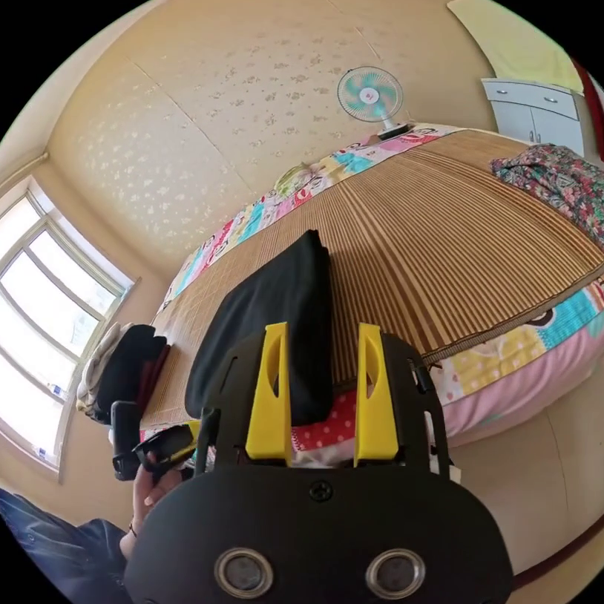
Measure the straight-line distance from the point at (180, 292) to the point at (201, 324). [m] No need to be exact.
It comes to 0.65 m.
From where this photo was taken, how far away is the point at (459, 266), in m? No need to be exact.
0.24 m.
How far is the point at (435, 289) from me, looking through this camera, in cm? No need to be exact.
It's about 24 cm away.
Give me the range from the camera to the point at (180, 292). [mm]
It's 1132 mm away.
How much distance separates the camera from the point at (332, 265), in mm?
Its depth is about 406 mm.
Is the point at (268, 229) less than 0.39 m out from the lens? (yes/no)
No
